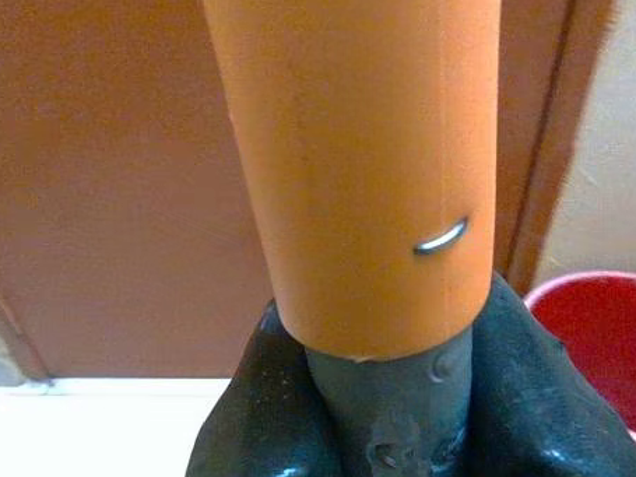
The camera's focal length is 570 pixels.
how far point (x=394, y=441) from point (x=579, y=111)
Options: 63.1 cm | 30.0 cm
63.1 cm
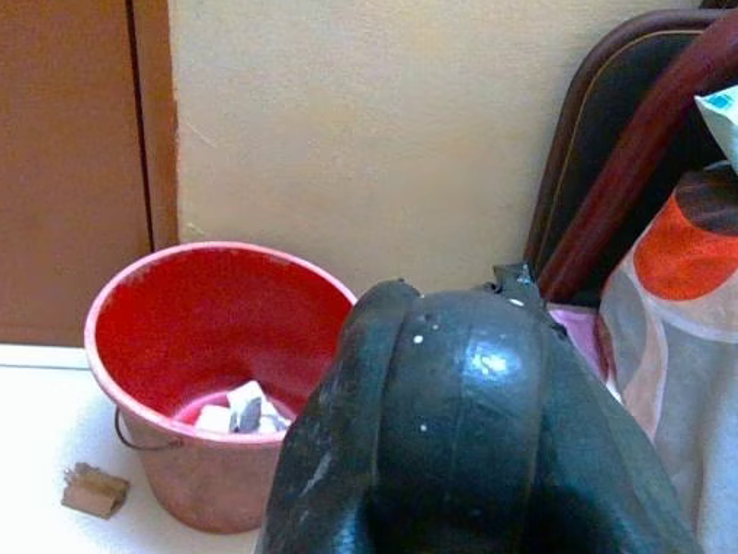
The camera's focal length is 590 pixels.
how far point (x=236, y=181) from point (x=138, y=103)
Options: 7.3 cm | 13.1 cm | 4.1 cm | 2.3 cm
13.1 cm
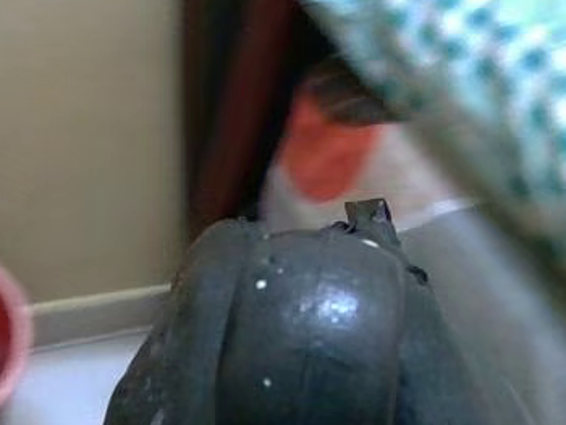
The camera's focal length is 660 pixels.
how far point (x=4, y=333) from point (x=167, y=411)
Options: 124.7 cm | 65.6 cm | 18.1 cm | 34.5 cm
65.6 cm
